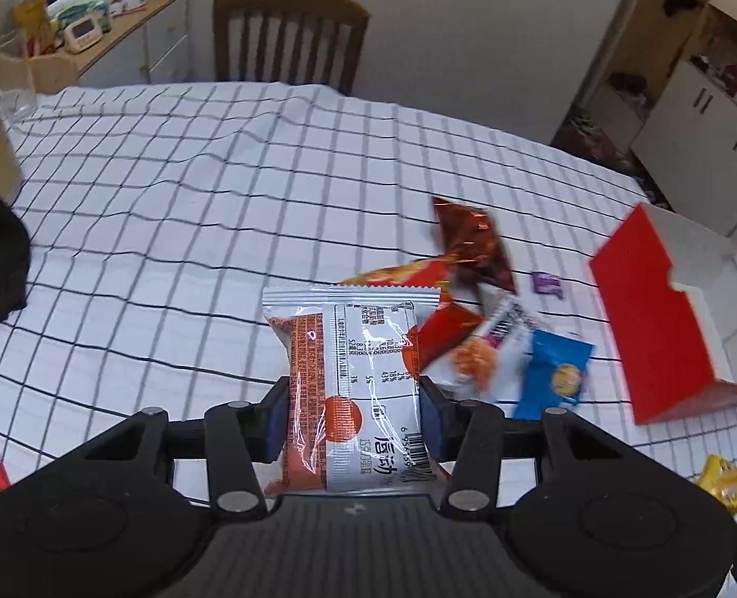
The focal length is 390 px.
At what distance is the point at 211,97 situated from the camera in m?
0.44

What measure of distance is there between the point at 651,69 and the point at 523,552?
10.507 feet

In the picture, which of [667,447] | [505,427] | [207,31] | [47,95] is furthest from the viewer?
[207,31]

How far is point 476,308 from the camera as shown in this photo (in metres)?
0.34

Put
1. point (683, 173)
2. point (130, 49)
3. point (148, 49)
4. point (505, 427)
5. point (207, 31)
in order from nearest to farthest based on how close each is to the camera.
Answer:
point (505, 427), point (130, 49), point (148, 49), point (207, 31), point (683, 173)

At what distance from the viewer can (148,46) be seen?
0.63 m

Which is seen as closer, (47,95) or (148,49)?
(47,95)

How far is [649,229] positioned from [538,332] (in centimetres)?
17.8

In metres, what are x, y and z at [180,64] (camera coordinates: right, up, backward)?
(-0.505, 0.636, -0.839)

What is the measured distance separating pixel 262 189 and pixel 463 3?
3.021ft

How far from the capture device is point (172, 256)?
0.30 meters

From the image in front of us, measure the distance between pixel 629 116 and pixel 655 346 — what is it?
254.7cm

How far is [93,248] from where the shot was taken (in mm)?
290

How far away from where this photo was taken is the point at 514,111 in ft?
3.72

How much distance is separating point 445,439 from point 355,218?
11.66 inches

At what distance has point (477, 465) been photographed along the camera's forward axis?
0.07m

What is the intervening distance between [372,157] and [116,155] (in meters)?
0.30

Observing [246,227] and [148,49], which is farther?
[148,49]

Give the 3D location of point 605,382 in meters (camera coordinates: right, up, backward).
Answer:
(0.226, -0.080, -0.321)

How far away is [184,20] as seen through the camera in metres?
0.78

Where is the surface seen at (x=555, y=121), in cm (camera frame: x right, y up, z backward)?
(65.3, 61.1, -115.6)

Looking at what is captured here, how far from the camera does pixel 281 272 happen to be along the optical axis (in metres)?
0.32

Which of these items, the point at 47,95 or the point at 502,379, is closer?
the point at 502,379
